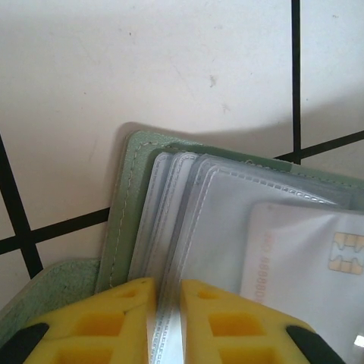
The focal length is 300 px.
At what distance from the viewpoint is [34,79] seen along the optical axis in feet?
0.232

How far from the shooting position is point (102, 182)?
85mm

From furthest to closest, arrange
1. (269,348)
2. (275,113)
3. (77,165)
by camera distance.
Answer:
(275,113) > (77,165) > (269,348)

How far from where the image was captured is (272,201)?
0.096m

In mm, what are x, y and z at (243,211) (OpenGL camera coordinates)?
(19, -9, -93)

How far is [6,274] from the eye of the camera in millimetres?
78

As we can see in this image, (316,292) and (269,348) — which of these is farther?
(316,292)

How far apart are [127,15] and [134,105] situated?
2.3 cm

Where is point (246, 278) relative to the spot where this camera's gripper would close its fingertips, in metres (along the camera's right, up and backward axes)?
(0.025, 0.004, -0.003)

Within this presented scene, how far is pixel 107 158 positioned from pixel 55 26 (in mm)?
35

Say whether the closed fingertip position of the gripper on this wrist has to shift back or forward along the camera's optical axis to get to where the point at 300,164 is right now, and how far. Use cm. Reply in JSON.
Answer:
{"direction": "forward", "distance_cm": 2.7}

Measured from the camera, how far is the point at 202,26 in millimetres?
88

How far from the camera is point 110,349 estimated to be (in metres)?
0.056

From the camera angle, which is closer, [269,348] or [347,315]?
[269,348]

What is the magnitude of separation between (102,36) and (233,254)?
0.239 ft

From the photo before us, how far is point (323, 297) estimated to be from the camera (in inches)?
3.77

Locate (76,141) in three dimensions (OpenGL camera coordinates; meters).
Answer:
(-0.028, 0.011, -0.079)

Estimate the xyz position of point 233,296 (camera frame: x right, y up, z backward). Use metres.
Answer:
(0.013, -0.029, -0.078)

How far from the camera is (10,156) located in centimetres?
7.2

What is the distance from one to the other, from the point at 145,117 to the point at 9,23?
0.130 feet

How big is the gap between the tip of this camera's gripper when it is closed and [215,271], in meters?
0.017

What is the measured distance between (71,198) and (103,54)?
3.9cm

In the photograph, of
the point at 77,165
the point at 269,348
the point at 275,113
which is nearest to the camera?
the point at 269,348

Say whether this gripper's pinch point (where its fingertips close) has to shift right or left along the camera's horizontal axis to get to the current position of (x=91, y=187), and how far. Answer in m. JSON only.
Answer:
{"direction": "left", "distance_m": 0.021}

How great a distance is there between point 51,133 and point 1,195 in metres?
0.020

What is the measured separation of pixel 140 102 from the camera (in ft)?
0.278

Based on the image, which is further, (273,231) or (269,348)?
(273,231)
